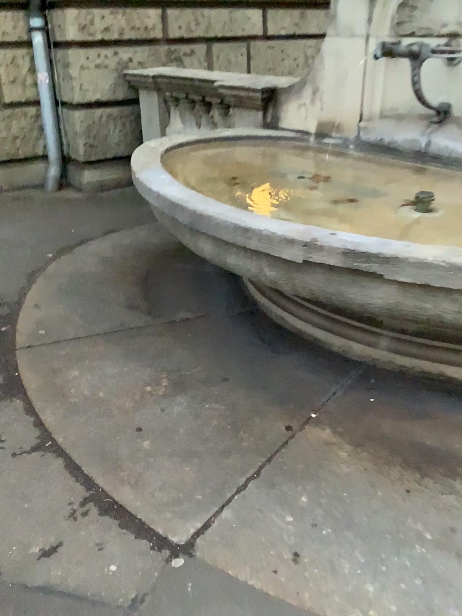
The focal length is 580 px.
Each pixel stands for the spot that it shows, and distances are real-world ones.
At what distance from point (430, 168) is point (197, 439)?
1.88 metres

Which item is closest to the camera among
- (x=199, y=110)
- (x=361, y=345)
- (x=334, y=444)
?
(x=334, y=444)

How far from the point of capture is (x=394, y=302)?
190 centimetres

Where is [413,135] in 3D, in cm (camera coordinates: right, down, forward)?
(97, -92, 309)

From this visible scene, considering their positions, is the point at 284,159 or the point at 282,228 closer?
the point at 282,228

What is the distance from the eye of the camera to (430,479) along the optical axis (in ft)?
6.58

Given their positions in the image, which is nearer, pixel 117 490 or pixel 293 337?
pixel 117 490

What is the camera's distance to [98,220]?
4.76 meters

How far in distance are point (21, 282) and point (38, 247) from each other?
2.04 feet

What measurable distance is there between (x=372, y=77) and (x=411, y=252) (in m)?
1.83

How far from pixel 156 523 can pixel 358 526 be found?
0.64m

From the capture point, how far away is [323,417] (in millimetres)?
2335

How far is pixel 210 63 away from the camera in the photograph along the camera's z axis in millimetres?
4847

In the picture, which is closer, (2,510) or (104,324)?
(2,510)

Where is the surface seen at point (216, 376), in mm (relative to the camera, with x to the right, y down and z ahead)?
(-66, 308, 2624)

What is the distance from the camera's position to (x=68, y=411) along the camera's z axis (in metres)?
2.40

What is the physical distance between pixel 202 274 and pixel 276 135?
98 centimetres

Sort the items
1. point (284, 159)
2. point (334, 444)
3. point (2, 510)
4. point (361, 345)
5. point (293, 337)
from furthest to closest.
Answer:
point (284, 159)
point (293, 337)
point (361, 345)
point (334, 444)
point (2, 510)

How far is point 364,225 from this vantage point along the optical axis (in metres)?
3.27

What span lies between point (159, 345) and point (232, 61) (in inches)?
113

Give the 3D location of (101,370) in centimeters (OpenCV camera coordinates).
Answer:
(-60, 29, 268)

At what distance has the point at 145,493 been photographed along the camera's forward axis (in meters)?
1.97

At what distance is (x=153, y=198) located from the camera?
2523 mm
